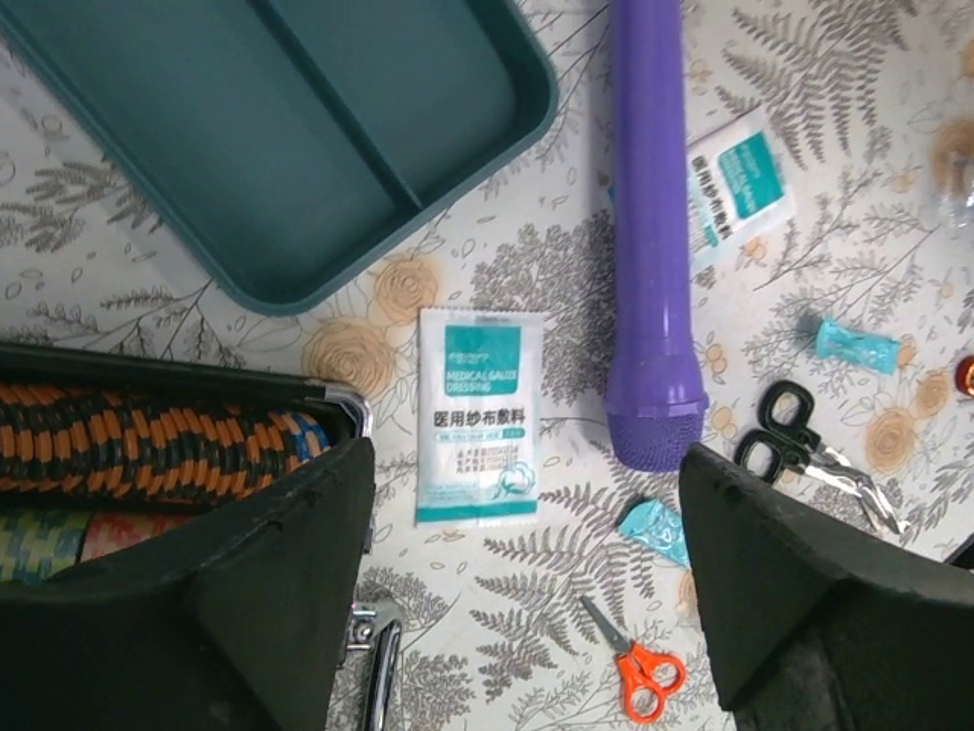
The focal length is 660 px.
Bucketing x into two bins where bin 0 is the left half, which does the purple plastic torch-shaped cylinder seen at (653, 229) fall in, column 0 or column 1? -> column 1
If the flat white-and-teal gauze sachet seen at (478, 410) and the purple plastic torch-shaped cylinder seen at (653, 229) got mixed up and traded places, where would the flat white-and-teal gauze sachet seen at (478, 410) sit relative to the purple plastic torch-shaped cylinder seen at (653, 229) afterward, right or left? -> right
